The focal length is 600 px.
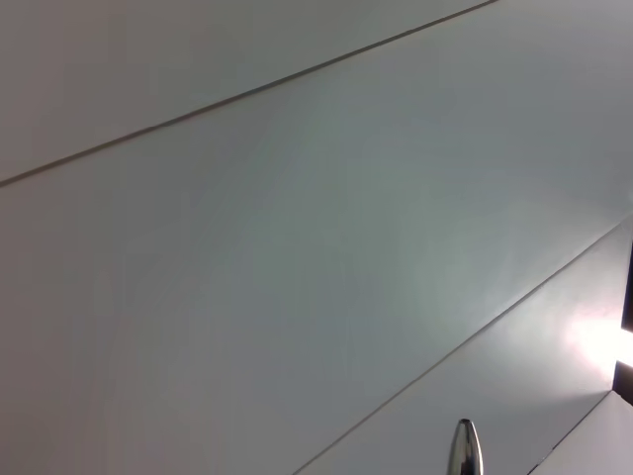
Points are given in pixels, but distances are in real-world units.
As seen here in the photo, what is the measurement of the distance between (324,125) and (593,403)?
910 mm

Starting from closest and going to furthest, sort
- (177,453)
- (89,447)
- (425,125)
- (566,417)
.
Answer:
(89,447) < (177,453) < (425,125) < (566,417)

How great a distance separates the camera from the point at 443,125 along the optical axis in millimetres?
622

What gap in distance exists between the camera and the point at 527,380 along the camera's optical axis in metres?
0.932

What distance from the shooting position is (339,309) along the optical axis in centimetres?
60.4

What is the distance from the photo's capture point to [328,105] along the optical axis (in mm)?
521

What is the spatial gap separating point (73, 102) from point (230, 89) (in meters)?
0.116

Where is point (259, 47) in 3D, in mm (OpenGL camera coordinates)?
(-39, 147, -464)

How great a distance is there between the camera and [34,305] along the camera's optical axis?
41.5 cm

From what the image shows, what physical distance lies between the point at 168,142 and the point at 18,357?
182 millimetres

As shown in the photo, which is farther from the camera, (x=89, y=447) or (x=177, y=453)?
(x=177, y=453)

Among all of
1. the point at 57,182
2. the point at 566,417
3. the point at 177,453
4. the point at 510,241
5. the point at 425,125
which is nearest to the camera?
the point at 57,182

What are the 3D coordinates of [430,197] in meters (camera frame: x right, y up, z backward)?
(0.129, 0.045, -0.644)

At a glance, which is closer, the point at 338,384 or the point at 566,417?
the point at 338,384

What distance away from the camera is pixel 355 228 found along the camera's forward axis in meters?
0.584

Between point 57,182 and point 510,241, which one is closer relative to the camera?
point 57,182

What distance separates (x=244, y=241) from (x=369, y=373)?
0.250 m

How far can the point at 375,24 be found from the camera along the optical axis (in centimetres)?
52.8

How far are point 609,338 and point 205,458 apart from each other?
2.740 feet

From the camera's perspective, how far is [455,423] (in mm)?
830

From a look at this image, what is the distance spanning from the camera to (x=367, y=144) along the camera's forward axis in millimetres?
563

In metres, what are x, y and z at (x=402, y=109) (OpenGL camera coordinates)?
(0.088, 0.125, -0.578)

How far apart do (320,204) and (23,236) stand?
249mm
